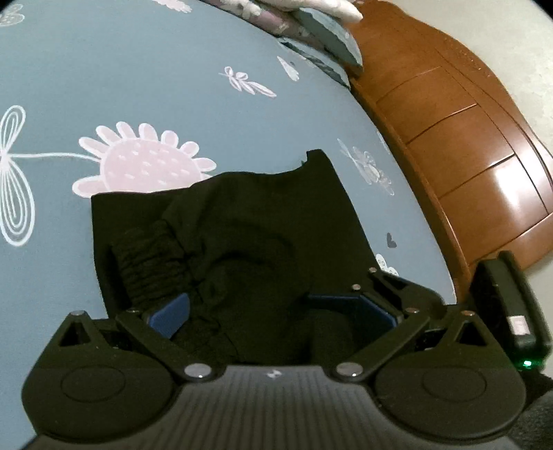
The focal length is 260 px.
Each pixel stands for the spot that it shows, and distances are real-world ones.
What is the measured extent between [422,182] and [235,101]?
75.3 cm

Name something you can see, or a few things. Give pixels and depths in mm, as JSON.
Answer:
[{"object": "bedsheet", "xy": [138, 62], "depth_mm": 253}]

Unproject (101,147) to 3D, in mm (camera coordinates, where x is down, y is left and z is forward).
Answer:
(-74, 149, 177)

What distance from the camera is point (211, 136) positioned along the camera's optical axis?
0.279m

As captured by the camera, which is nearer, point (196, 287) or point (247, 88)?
point (196, 287)

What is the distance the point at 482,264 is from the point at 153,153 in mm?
292

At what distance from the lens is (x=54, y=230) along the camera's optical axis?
0.127 m

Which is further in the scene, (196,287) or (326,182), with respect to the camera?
(326,182)

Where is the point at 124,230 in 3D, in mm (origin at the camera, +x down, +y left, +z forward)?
(-2, 97, 148)

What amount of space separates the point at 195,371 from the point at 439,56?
4.531 ft

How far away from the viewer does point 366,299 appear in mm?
129

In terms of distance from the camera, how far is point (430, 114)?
0.806 meters

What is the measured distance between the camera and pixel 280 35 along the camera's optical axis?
32.11 inches

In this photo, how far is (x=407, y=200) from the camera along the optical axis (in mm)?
721

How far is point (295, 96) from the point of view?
1.711 ft

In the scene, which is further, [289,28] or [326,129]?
[289,28]

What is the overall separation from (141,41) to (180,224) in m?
0.350

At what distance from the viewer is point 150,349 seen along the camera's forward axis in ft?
0.227
